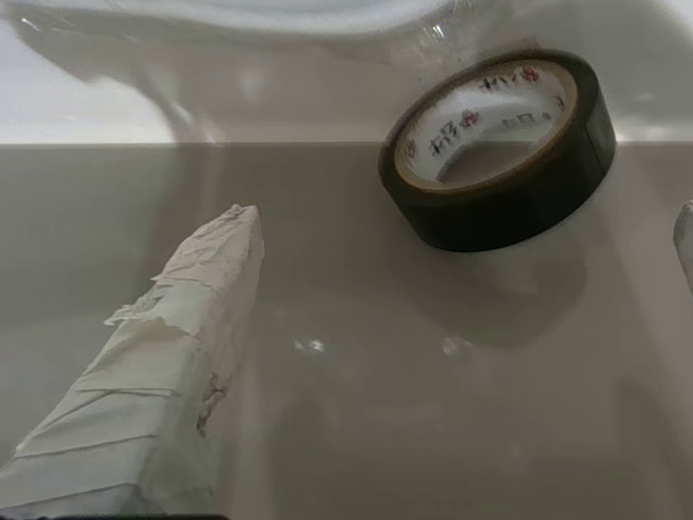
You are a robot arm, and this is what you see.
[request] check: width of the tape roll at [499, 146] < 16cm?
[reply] yes
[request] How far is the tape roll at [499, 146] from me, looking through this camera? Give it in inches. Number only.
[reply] 8.4
